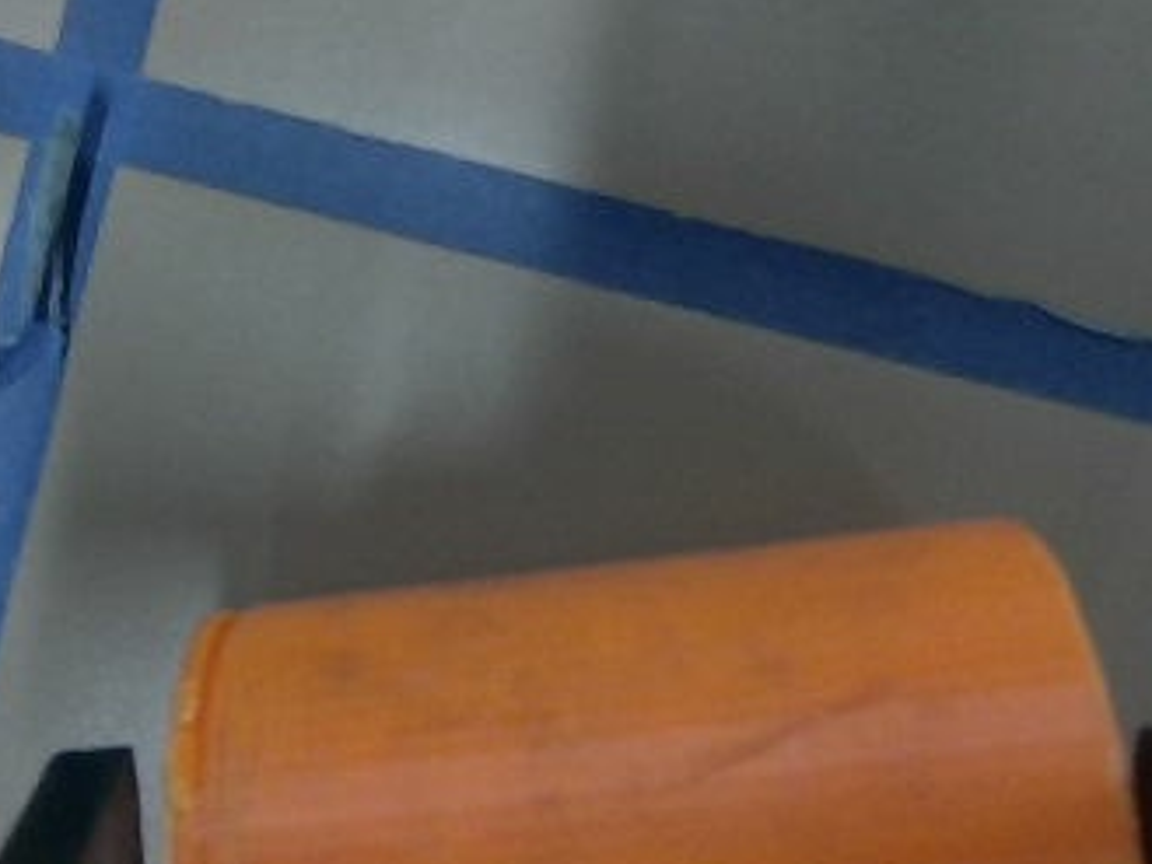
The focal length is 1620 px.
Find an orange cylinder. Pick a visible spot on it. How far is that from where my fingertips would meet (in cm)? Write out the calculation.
Where the fingertips would meet: pixel (622, 776), depth ≈ 16.0 cm
Orange cylinder: pixel (649, 729), depth ≈ 13.9 cm
Ahead = object depth − fingertip depth = 13.9 − 16.0 = -2.1 cm
Right of the fingertips ≈ 0.1 cm
Down from the fingertips ≈ -1.2 cm
Distance = √(ahead² + right² + down²) = √((-2.1)² + 0.1² + (-1.2)²) = 2.4 cm
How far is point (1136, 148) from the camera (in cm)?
17.6
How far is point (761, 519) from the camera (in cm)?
17.8
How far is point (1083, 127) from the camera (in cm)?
17.6
